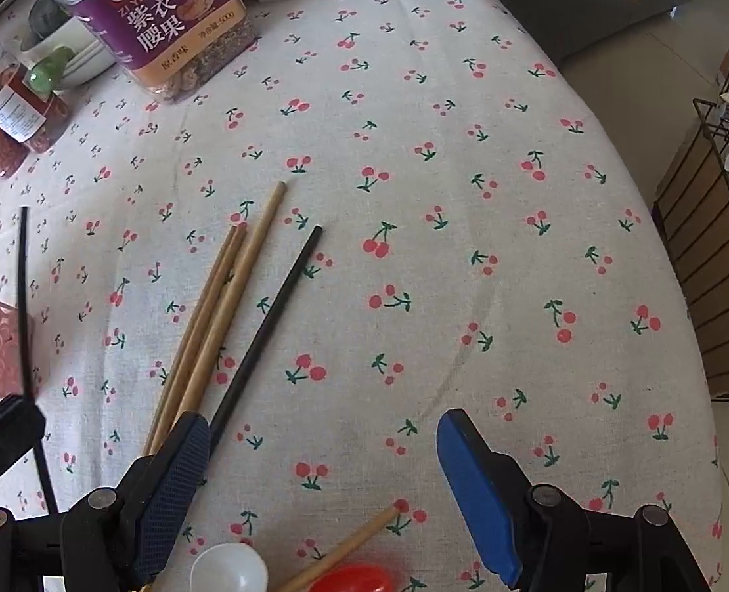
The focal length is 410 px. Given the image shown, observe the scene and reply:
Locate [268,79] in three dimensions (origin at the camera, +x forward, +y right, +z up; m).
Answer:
(0.232, -0.059, 0.142)

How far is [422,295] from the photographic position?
17.0 cm

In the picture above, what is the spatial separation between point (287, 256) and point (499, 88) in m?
0.15

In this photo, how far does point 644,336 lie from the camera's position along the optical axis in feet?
0.47

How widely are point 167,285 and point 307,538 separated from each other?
0.14 metres

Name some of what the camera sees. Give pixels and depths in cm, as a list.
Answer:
- wooden chopstick (322, 562): 13.6 cm
- white spoon (224, 580): 13.8 cm

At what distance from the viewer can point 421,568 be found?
13.1 centimetres

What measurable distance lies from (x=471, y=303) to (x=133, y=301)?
17.5cm

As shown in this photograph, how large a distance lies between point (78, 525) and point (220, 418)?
0.11m

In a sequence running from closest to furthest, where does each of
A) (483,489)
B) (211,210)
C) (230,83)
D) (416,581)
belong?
(483,489) → (416,581) → (211,210) → (230,83)

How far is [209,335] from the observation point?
17.8 cm

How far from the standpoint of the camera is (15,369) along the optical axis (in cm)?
18.4

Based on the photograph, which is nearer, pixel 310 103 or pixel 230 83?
pixel 310 103

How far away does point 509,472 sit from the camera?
0.276ft

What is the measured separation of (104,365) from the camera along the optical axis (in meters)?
0.19

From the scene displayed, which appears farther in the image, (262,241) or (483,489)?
(262,241)

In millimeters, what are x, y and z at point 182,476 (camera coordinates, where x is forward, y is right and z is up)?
(87, -45, -45)

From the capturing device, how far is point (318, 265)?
0.18m
